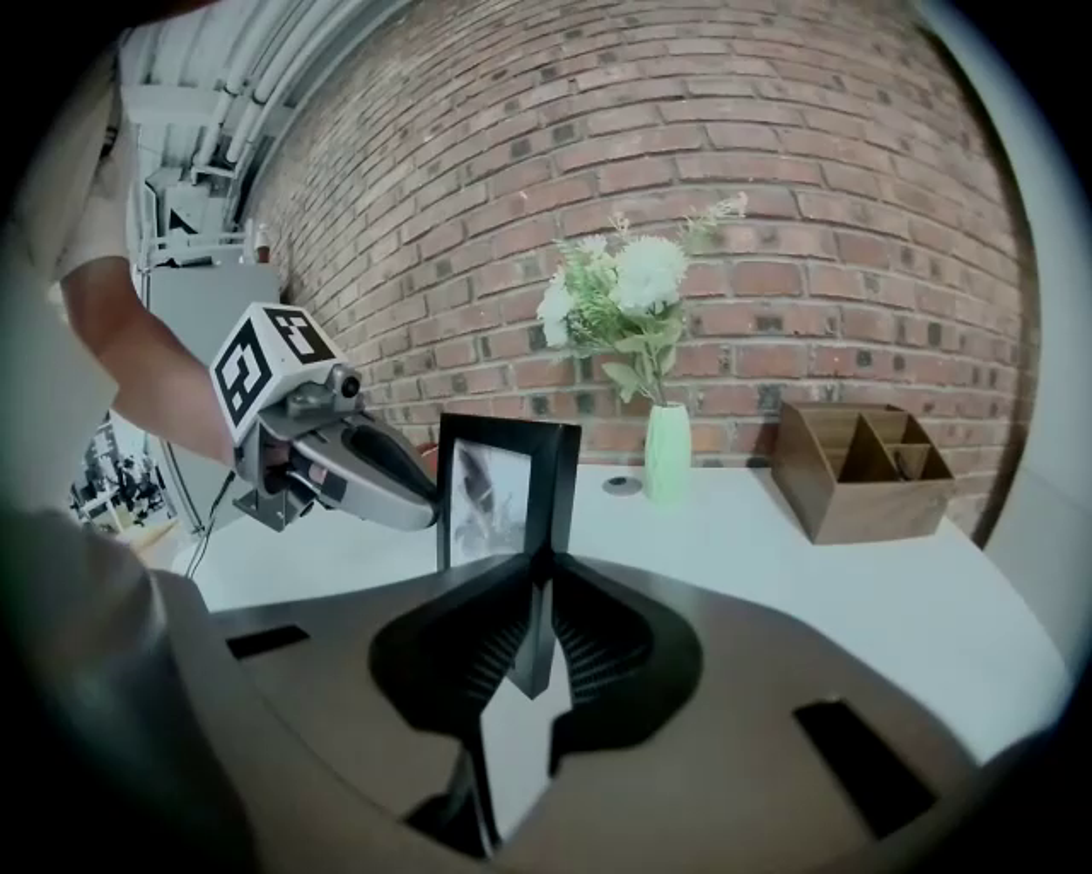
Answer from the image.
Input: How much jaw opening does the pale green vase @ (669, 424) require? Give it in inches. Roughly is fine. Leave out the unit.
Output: 2
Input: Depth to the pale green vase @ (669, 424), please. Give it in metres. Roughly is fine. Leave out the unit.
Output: 0.27
